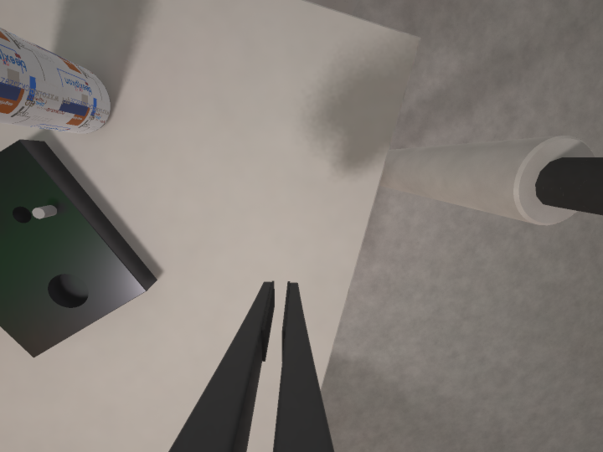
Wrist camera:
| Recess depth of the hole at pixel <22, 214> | 1.1 centimeters |
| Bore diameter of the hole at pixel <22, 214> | 1.4 centimeters |
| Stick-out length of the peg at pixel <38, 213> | 1.3 centimeters |
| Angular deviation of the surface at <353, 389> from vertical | 90 deg |
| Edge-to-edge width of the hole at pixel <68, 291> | 3.3 centimeters |
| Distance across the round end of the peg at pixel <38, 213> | 0.9 centimeters |
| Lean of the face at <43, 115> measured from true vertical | 0 deg |
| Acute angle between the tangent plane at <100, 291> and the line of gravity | 90 deg |
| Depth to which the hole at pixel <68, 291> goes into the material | 1.3 centimeters |
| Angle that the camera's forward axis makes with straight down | 15 deg |
